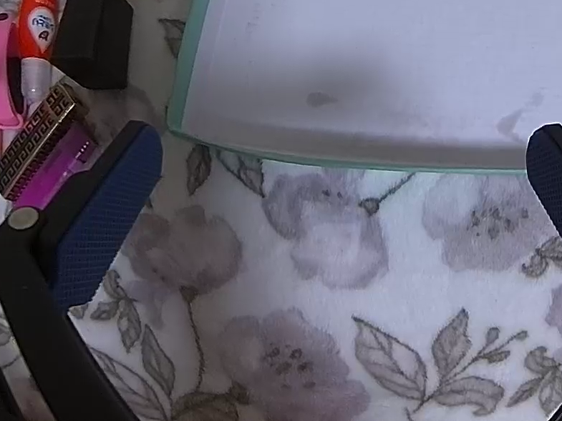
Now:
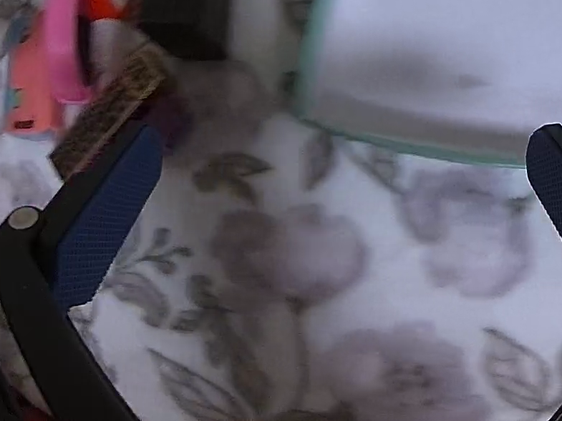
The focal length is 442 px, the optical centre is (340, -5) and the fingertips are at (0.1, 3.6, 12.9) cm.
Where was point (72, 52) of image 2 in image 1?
[7, 86]
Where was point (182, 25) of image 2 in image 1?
[87, 61]
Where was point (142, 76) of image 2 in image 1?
[60, 104]
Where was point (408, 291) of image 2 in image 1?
[279, 283]
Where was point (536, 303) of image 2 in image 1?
[398, 295]
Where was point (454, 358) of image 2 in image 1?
[326, 344]
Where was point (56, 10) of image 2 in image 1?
out of view
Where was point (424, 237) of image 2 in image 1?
[288, 234]
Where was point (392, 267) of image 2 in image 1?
[264, 261]
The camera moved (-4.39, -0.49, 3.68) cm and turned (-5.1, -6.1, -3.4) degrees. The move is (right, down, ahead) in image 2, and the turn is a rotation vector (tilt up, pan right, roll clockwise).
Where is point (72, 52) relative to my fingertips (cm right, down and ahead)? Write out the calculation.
Same point in image 1: (7, 86)
Lens distortion: too large to triangulate
Depth by eye ≈ 17.1 cm
Right of the camera ≈ -12.0 cm
Down from the camera ≈ 2.5 cm
Offset = (right, down, depth) - fingertips = (-12.0, 2.5, 17.1) - (0.1, 3.6, 12.9) = (-12.1, -1.1, 4.2) cm
If I closed now, would that point be between the fingertips? no
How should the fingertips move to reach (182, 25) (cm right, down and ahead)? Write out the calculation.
Same point in image 1: (87, 61)
Lens distortion: too large to triangulate
Depth by eye ≈ 16.9 cm
Right of the camera ≈ -6.3 cm
Down from the camera ≈ 1.2 cm
Offset = (right, down, depth) - fingertips = (-6.3, 1.2, 16.9) - (0.1, 3.6, 12.9) = (-6.4, -2.4, 4.0) cm
If I closed now, would that point be between the fingertips? no
